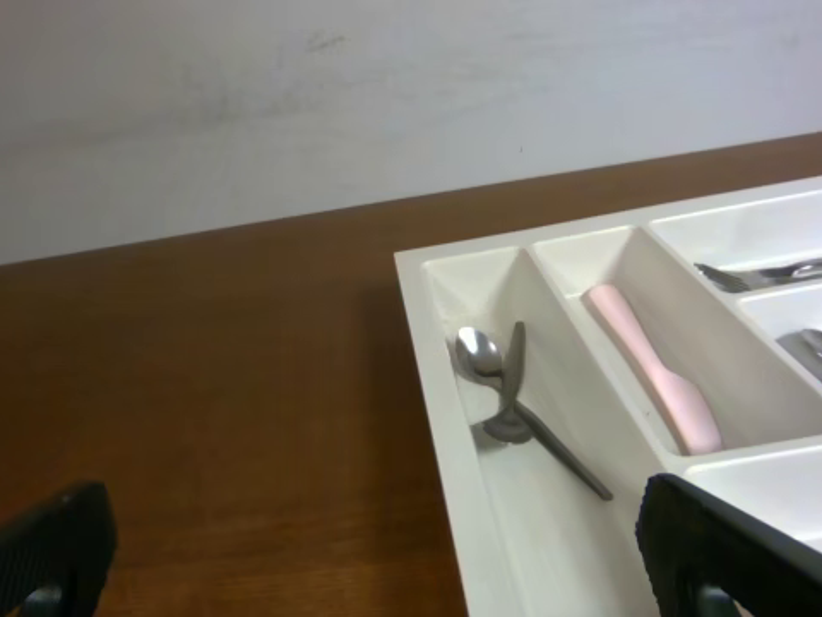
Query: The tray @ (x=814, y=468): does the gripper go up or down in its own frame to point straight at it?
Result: Down.
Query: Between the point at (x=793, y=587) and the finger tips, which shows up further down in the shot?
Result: The point at (x=793, y=587).
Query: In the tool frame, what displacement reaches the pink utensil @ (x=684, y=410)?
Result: Right by 16.5 cm, down by 10.8 cm and forward by 17.5 cm.
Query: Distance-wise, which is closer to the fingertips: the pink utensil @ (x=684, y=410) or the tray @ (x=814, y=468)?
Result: The tray.
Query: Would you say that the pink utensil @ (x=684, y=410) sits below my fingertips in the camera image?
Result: No.
